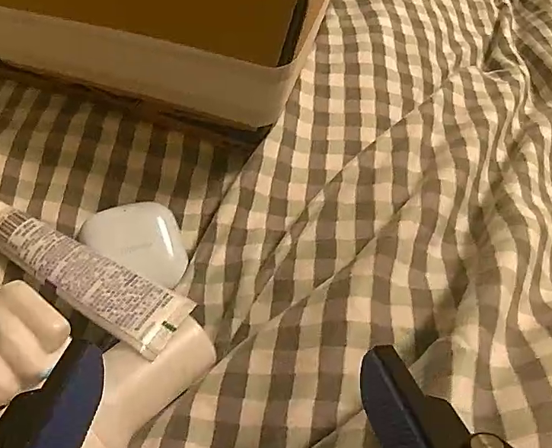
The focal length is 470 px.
Locate the rumpled checked duvet and estimate the distance from the camera (cm). Don't guess: give "not visible" if it isn't shown.
(539, 173), 23.2 cm
How far does the camera sit from point (197, 184)?
around 24.9 cm
